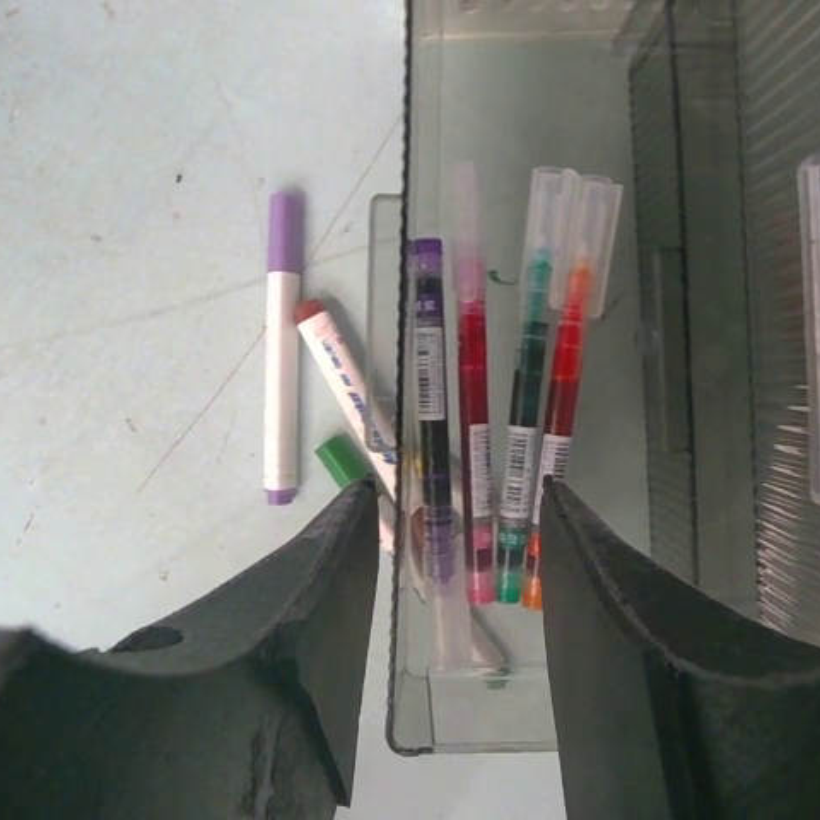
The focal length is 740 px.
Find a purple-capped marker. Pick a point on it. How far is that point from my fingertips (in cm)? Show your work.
Where the fingertips would meet: at (457, 494), depth ≈ 14.9 cm
Purple-capped marker: at (286, 204), depth ≈ 28.6 cm
Ahead = object depth − fingertip depth = 28.6 − 14.9 = 13.7 cm
Right of the fingertips ≈ -6.8 cm
Down from the fingertips ≈ -9.7 cm
Distance = √(ahead² + right² + down²) = √(13.7² + (-6.8)² + (-9.7)²) = 18.1 cm
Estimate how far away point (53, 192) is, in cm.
29.1
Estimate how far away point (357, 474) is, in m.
0.295
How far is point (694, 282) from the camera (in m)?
0.247
